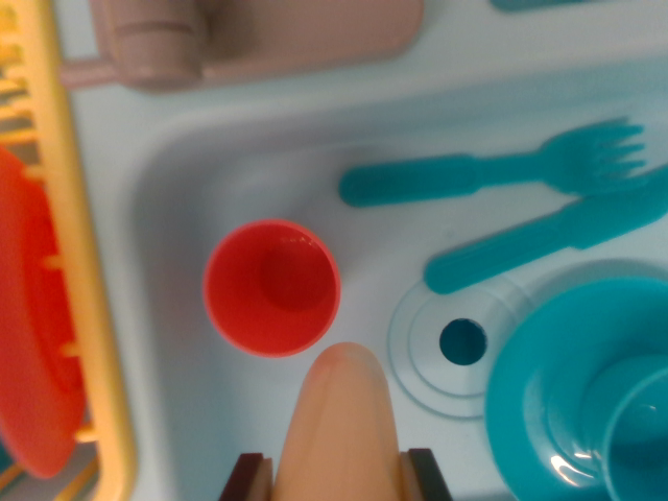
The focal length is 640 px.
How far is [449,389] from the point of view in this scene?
24.4 centimetres

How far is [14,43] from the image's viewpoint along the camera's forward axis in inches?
6.86

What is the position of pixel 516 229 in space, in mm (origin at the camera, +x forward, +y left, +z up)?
(236, -66, 11)

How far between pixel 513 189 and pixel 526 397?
0.08m

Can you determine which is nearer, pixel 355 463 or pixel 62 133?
pixel 355 463

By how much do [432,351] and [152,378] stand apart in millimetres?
106

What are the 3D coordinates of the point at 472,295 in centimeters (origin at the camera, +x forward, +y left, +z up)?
(24.0, -5.0, -1.4)

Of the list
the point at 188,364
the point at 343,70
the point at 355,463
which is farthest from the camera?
the point at 188,364

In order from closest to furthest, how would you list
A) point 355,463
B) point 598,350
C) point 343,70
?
1. point 355,463
2. point 343,70
3. point 598,350

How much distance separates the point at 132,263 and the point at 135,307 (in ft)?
0.04

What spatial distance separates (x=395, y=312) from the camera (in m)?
0.24

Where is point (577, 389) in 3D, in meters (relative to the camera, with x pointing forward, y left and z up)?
(0.231, -0.086, -0.048)

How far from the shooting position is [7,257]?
160mm

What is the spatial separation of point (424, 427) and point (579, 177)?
109 mm

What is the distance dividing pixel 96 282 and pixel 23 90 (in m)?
0.09

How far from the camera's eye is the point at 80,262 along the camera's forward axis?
0.18 m

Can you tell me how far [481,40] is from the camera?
0.17 meters

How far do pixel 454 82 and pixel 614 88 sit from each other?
60 millimetres

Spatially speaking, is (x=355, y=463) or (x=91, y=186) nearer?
(x=355, y=463)

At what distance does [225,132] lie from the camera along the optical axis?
190mm

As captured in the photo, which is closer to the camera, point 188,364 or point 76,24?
point 76,24

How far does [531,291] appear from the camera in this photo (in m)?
0.24

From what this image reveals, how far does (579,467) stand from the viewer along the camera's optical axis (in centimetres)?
23.3
